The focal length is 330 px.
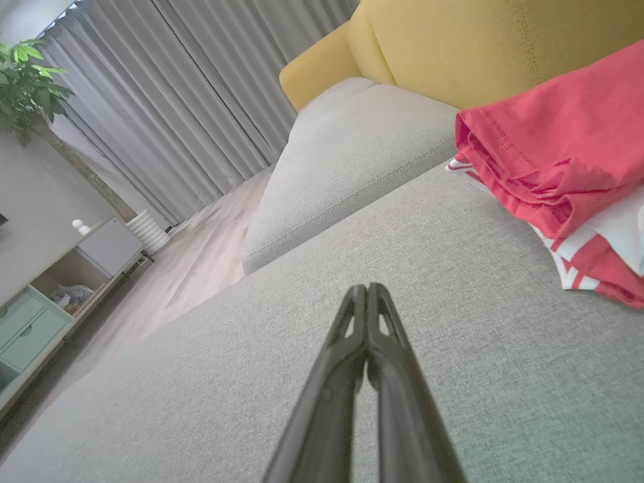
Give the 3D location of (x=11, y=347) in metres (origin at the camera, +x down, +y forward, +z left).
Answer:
(0.554, 1.817, 1.622)

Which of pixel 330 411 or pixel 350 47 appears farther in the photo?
pixel 350 47

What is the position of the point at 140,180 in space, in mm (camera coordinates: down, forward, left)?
(-645, 3853, 1941)

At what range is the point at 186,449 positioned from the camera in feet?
0.773

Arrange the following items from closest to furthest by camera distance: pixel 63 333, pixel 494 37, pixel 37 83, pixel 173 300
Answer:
pixel 494 37, pixel 173 300, pixel 63 333, pixel 37 83

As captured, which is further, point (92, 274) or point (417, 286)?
point (92, 274)

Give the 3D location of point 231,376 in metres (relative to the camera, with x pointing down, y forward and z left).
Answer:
(0.110, 0.271, 0.074)

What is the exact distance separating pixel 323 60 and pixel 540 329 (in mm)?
2824

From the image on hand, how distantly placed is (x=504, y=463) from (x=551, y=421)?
1.04 inches

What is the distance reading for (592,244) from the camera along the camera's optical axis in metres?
0.146

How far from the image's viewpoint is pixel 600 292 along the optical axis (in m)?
0.143

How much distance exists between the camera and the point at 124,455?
276 mm

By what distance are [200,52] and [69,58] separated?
1.218 m

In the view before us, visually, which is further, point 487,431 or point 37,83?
point 37,83

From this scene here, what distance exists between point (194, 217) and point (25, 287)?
6.088ft

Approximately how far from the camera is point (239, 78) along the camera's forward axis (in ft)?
11.187

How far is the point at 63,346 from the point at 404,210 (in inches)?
118.50

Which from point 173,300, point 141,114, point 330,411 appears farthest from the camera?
point 141,114

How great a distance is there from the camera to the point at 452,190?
311 millimetres

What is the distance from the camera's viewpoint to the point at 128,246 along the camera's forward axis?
9.407 ft

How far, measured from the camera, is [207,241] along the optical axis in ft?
8.211

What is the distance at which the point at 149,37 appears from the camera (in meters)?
3.276

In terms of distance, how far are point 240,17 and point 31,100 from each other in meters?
1.811
